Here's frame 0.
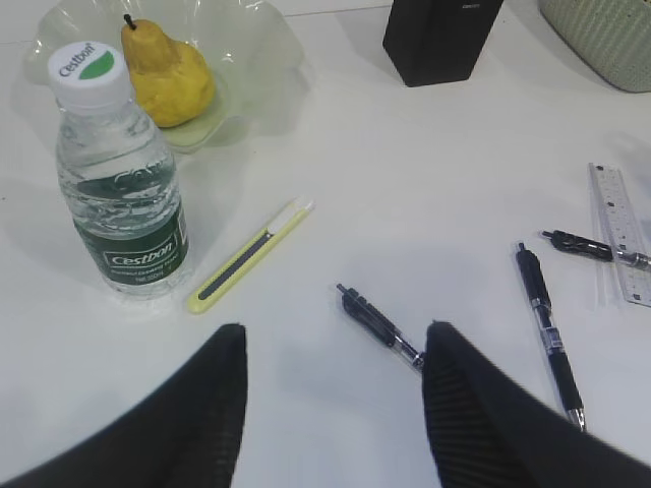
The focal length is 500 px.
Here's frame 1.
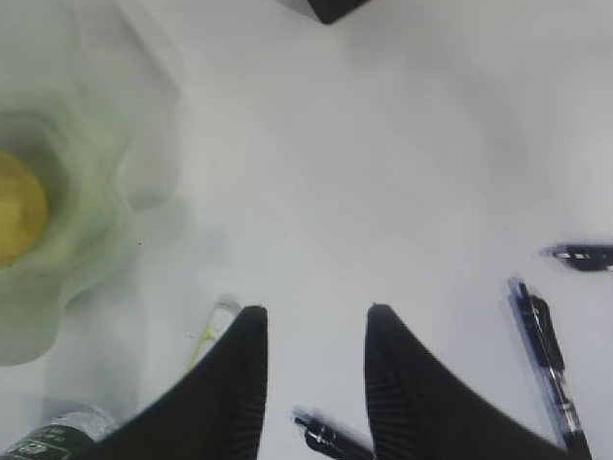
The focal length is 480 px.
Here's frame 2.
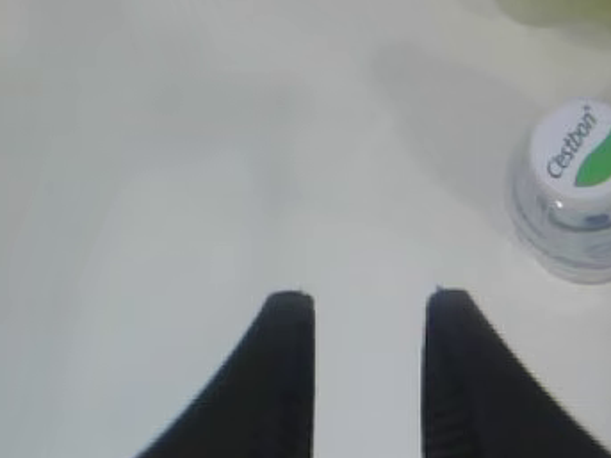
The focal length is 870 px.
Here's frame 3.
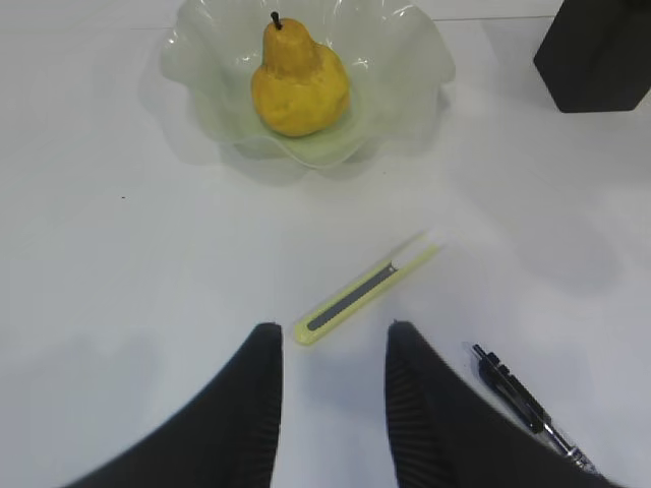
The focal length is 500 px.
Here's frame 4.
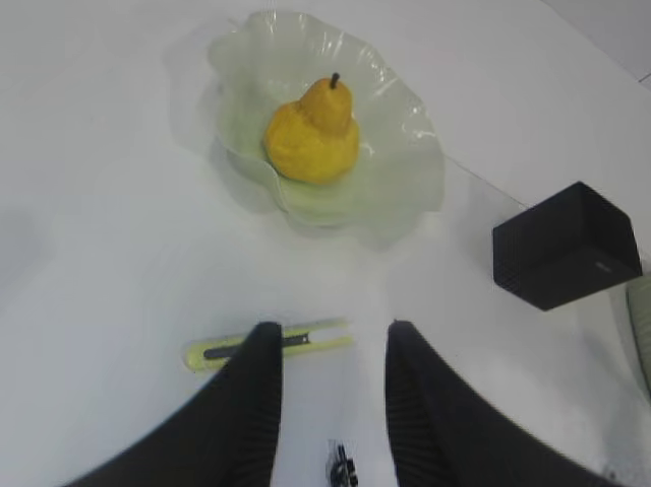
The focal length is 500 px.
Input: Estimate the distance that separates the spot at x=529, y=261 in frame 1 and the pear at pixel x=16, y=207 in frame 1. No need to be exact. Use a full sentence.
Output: Going straight from the spot at x=529, y=261 in frame 1 to the pear at pixel x=16, y=207 in frame 1 covers 30 centimetres.
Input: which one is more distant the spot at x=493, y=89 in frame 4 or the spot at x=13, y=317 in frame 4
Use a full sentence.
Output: Between the spot at x=493, y=89 in frame 4 and the spot at x=13, y=317 in frame 4, the greater distance from the camera belongs to the spot at x=493, y=89 in frame 4.
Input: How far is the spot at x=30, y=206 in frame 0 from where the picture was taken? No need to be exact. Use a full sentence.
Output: The photo places the spot at x=30, y=206 in frame 0 at a depth of 38 centimetres.
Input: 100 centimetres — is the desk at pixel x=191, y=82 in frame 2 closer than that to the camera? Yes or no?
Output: Yes.
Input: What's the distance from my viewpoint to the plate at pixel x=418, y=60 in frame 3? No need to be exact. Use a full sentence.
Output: The plate at pixel x=418, y=60 in frame 3 appears at a camera distance of 40 centimetres.
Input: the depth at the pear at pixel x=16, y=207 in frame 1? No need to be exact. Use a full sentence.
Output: Looking through the camera, the pear at pixel x=16, y=207 in frame 1 is about 27 centimetres away.
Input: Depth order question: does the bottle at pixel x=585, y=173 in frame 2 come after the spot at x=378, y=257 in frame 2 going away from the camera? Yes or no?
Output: No.
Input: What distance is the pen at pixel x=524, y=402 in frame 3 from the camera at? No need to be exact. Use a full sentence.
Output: Seen from the camera, the pen at pixel x=524, y=402 in frame 3 lies at a depth of 29 centimetres.
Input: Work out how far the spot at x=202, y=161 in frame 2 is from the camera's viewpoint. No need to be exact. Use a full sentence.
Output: Seen from the camera, the spot at x=202, y=161 in frame 2 lies at a depth of 49 centimetres.
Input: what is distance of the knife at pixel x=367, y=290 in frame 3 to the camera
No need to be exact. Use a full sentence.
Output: The knife at pixel x=367, y=290 in frame 3 is at a depth of 33 centimetres.
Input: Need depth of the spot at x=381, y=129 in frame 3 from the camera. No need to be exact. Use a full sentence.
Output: The depth of the spot at x=381, y=129 in frame 3 is 41 centimetres.
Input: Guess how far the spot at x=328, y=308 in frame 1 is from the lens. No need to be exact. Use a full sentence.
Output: The camera is separated from the spot at x=328, y=308 in frame 1 by 30 centimetres.
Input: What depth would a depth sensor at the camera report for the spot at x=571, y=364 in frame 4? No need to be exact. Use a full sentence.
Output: The spot at x=571, y=364 in frame 4 lies at roughly 50 centimetres from the camera.
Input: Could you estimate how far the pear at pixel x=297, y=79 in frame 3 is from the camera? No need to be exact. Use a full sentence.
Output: The z-distance from the camera to the pear at pixel x=297, y=79 in frame 3 is 35 centimetres.
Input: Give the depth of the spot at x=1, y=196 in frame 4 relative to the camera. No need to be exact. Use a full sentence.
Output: Measured from the camera, the spot at x=1, y=196 in frame 4 is 29 centimetres away.
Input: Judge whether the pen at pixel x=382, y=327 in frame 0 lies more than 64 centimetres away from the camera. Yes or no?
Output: No.
